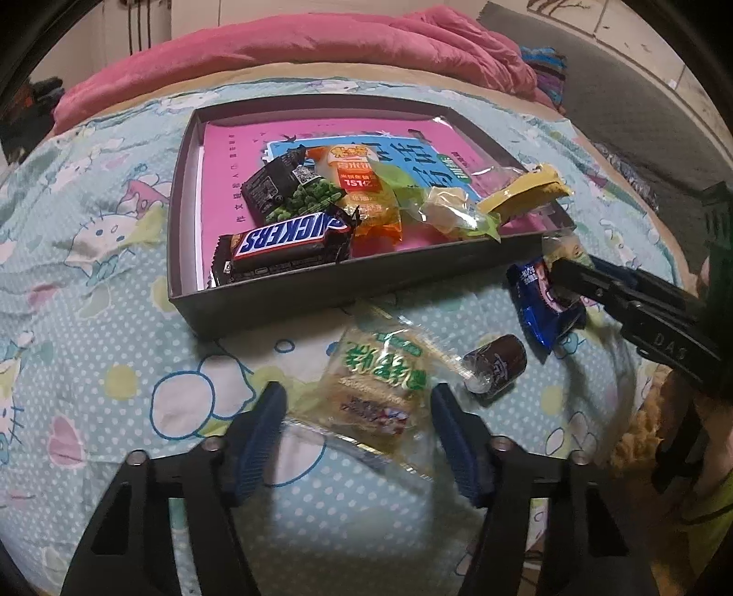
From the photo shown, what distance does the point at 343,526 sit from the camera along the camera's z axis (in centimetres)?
9.6

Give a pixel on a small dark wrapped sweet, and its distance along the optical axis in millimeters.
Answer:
(495, 367), 129 millimeters

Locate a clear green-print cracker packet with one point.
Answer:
(379, 381)

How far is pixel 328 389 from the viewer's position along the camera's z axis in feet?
0.371

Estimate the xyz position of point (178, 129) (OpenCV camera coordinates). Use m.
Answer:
(-0.195, -0.196, 0.206)

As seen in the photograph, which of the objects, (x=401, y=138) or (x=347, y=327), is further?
(x=401, y=138)

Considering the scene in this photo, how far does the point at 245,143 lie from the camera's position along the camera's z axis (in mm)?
203

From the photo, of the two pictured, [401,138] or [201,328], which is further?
[401,138]

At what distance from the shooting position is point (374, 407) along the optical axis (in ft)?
0.355

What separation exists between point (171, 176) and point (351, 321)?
189 millimetres

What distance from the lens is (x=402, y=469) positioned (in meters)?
0.114

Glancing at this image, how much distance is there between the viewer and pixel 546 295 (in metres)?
0.160

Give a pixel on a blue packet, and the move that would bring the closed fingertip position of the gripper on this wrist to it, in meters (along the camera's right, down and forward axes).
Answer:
(535, 302), offset (0.116, -0.043, 0.031)

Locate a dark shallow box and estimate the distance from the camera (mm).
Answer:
(293,293), 121 mm

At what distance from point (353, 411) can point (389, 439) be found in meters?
0.019

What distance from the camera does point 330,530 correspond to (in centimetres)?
9.4

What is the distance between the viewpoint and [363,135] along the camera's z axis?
0.241 m

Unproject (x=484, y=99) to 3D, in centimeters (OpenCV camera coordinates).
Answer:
(26.9, -47.1, 44.2)

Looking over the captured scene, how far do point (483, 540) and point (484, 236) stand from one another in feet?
0.487

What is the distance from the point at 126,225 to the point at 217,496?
0.194m
